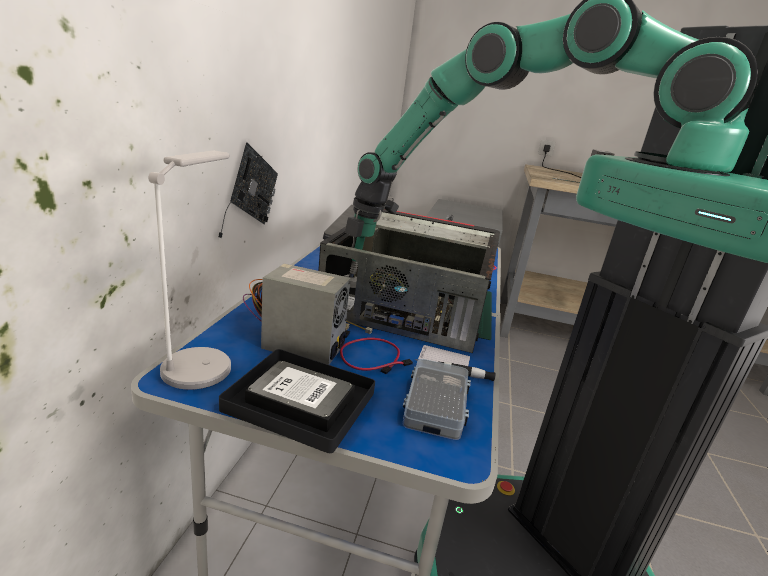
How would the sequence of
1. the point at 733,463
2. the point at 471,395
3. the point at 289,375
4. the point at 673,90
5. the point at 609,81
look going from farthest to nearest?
the point at 609,81 > the point at 733,463 > the point at 471,395 > the point at 289,375 > the point at 673,90

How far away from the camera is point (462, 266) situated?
1.293 meters

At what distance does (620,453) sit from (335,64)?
1496 millimetres

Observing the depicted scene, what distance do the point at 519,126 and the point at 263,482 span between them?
7.756 ft

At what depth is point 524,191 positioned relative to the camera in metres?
2.839

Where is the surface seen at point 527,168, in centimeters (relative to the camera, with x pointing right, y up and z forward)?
(81.7, 68.0, 257.1)

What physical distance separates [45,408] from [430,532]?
67.4 cm

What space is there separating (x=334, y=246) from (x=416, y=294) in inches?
7.96

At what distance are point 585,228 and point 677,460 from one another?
227.2 centimetres

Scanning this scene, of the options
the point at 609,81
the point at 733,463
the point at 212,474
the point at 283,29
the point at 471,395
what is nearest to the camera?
the point at 471,395

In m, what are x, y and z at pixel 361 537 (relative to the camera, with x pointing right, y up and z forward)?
(-0.065, -0.724, 1.311)

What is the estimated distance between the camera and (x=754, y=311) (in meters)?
0.709

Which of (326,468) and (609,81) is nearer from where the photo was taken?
(326,468)

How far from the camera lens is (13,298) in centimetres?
64.2

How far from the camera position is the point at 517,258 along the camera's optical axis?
2.905 m

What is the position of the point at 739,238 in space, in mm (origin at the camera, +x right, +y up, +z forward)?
(411, 57, 522)

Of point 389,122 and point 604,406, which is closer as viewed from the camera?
point 604,406

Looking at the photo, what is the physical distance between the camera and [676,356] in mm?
777

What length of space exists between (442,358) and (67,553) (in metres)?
0.799

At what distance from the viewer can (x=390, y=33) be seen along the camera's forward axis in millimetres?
2240

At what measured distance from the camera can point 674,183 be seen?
1.862ft

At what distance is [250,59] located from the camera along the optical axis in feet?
3.596

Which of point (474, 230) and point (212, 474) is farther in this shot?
point (212, 474)
